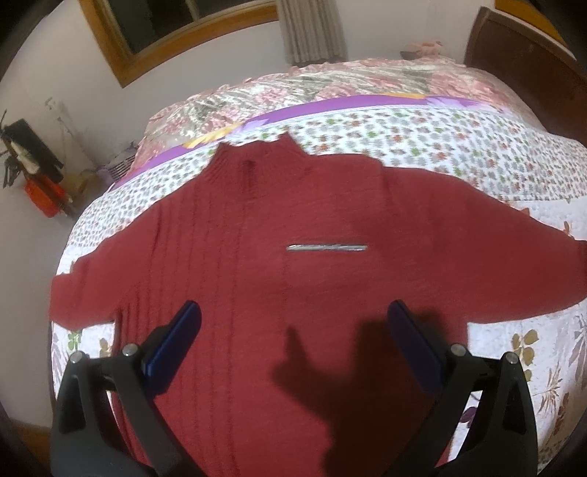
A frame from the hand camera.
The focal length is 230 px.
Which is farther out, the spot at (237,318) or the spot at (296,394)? Farther: the spot at (237,318)
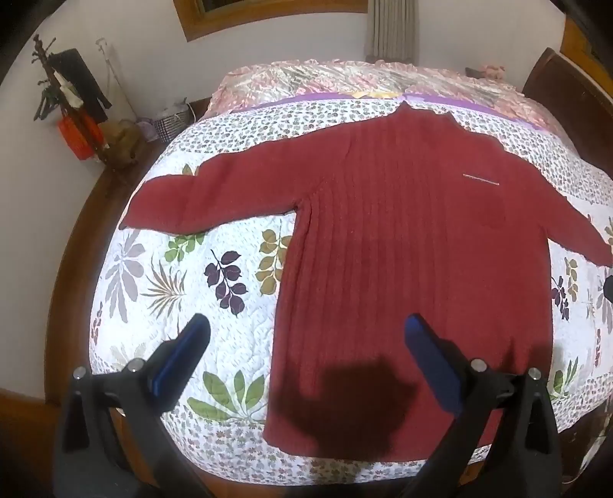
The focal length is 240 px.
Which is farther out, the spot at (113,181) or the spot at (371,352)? Farther: the spot at (113,181)
